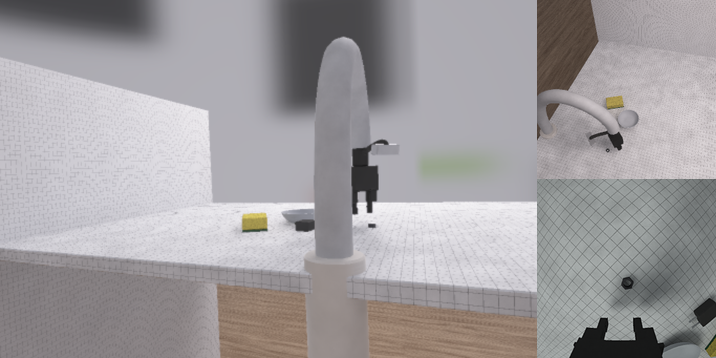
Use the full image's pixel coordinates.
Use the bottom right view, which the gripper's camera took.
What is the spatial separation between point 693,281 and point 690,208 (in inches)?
4.83

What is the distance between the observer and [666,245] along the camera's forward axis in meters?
0.166

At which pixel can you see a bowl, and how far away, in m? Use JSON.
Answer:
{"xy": [682, 350], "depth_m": 0.203}

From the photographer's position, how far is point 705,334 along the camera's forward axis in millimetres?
200

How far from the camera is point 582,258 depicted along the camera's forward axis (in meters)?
0.170

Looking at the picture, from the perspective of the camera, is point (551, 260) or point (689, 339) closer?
point (551, 260)

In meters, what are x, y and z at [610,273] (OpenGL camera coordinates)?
(-0.023, -0.008, -0.174)

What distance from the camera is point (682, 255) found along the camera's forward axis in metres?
0.169

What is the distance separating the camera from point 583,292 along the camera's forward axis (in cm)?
17.9

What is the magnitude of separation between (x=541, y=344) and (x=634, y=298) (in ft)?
0.932

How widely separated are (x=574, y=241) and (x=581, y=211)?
4.7 centimetres

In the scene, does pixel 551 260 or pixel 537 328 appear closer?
pixel 551 260

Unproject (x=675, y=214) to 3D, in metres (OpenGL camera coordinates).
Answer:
(0.075, 0.083, -0.157)

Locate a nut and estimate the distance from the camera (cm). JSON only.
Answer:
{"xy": [625, 286], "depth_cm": 17.3}

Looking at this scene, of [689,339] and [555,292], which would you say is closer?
[555,292]

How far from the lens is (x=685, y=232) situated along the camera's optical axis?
162 millimetres

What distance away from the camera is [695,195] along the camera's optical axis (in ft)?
0.491

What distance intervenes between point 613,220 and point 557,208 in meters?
0.099

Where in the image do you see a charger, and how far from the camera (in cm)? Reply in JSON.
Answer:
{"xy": [705, 313], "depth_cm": 16.3}

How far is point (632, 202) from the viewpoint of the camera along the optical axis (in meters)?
0.155
